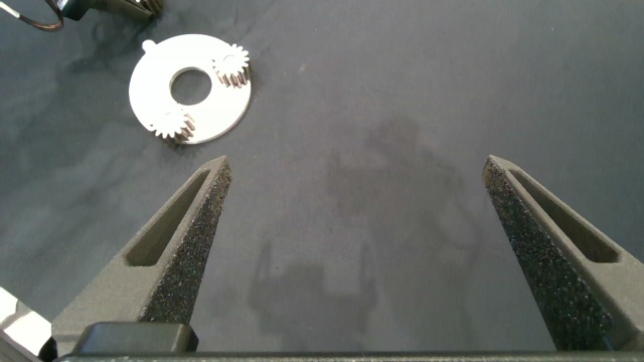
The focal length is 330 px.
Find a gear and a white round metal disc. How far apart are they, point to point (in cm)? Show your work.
Gear: at (231, 65), depth ≈ 37.2 cm
White round metal disc: at (184, 53), depth ≈ 38.8 cm
Offset across the image ≈ 6.5 cm
Depth offset = 38.8 − 37.2 = 1.6 cm
Straight-line distance = √(offset across the image² + depth offset²) = √(6.5² + 1.6²) = 6.7 cm
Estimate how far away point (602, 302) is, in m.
0.07
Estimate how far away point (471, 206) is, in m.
0.37
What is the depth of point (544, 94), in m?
0.41
